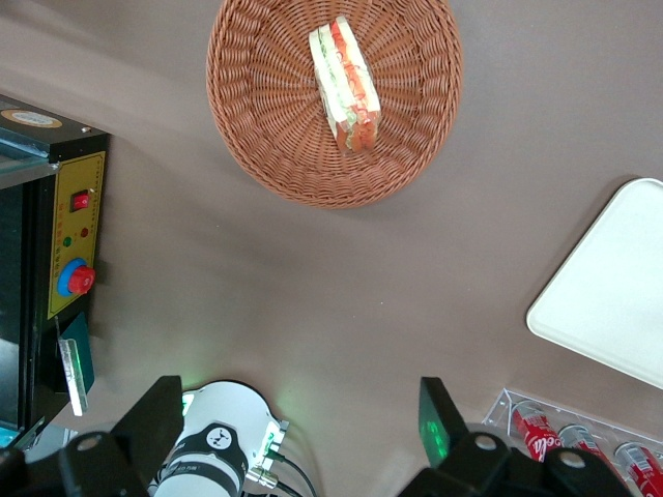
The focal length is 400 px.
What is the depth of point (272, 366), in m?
0.690
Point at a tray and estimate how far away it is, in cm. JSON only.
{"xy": [612, 301], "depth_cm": 59.4}
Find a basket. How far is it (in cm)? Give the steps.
Position in the image: (260, 113)
Edge pixels: (210, 104), (458, 104)
Size in the image = 458 − 210 = 248 px
True size ≈ 28.9 cm
Distance = focal length × true size ÷ size in the image = 400 × 28.9 ÷ 248 = 46.6 cm
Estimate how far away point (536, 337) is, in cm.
62.8
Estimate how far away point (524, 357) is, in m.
0.644
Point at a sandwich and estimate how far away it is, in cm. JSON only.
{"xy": [344, 83], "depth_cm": 41.1}
